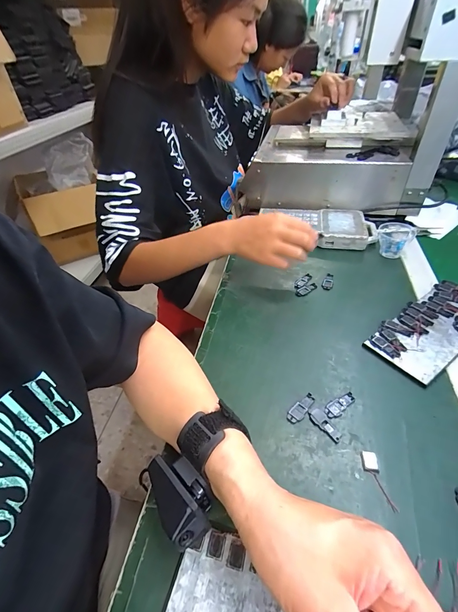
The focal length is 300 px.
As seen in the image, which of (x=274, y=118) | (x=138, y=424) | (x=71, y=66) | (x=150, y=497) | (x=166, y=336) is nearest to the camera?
(x=150, y=497)

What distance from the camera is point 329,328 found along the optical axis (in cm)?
40.7

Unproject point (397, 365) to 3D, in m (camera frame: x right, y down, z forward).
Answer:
(0.201, 0.071, 0.358)

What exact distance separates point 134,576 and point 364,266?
0.506 metres

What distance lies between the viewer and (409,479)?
10.70 inches

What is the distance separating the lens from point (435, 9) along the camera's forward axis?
15.95 inches

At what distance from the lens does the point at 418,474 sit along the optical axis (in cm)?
27.5

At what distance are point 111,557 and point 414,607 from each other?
13.18 inches

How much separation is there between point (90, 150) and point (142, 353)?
4.533ft

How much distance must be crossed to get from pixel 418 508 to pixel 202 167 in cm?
72.4

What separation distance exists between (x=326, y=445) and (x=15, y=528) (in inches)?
10.42

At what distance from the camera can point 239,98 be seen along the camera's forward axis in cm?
79.9

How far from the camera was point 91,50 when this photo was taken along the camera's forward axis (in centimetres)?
139.8

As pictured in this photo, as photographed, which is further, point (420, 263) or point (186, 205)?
point (186, 205)

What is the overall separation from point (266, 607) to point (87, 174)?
1.516m

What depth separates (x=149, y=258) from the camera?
0.540m

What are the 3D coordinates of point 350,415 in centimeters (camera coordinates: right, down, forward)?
(12.9, 11.6, 32.0)

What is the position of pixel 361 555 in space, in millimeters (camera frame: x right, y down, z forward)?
(71, 135, 162)

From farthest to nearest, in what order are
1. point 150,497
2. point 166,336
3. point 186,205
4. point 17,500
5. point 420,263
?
point 186,205 > point 420,263 > point 166,336 > point 150,497 > point 17,500

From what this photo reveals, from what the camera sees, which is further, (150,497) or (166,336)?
(166,336)

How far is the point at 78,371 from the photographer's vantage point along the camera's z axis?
10.49 inches

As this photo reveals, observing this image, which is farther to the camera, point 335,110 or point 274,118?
point 274,118

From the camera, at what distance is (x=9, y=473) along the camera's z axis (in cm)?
21.3
